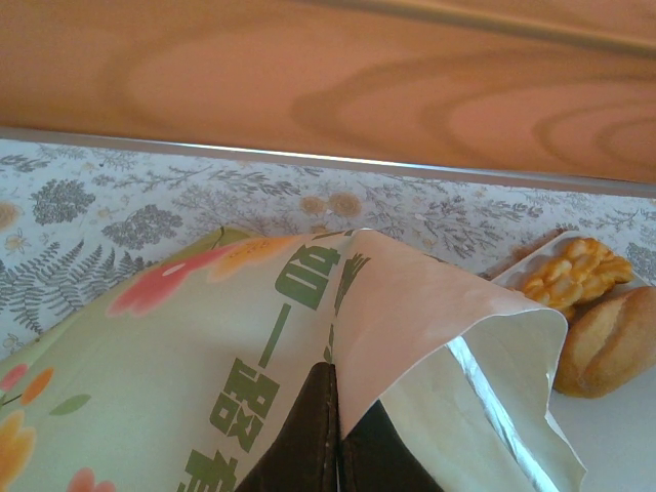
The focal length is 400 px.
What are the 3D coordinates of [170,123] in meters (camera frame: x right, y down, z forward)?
(-0.196, -0.150, 0.493)

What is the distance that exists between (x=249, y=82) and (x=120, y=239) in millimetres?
226

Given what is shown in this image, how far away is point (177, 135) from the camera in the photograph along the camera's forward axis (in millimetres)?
507

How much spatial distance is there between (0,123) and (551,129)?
70.8 cm

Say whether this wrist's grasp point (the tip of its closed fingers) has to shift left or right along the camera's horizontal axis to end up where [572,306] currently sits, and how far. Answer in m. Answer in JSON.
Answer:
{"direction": "right", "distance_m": 0.254}

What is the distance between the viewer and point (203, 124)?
49.9cm

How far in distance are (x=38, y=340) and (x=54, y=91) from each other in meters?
0.29

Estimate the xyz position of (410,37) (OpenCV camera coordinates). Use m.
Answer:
(0.090, -0.229, 0.439)

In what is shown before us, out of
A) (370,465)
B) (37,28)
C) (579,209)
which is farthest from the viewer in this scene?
(579,209)

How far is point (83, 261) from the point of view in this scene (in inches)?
14.62

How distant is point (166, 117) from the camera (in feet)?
1.59

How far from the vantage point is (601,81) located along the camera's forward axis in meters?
0.50

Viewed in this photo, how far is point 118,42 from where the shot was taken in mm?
414

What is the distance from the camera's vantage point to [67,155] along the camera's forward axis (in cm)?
44.5

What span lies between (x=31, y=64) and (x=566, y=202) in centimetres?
68.1

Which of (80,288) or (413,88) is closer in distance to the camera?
(80,288)

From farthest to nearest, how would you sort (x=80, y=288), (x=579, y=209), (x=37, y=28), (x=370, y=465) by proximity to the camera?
(x=579, y=209), (x=37, y=28), (x=80, y=288), (x=370, y=465)

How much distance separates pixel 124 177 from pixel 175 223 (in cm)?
8.8

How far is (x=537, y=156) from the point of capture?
58.9cm

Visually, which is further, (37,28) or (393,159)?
(393,159)

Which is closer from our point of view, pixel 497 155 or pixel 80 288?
pixel 80 288

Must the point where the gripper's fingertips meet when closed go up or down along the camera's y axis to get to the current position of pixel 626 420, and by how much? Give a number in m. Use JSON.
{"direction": "down", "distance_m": 0.132}

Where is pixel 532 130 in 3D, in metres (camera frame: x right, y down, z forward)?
(0.283, -0.159, 0.552)

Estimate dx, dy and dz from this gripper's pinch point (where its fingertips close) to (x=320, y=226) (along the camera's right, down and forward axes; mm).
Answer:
(-11, -54, 357)

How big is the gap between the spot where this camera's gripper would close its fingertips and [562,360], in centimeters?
35.3

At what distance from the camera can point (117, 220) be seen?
406 millimetres

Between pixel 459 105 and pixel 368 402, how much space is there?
1.680 ft
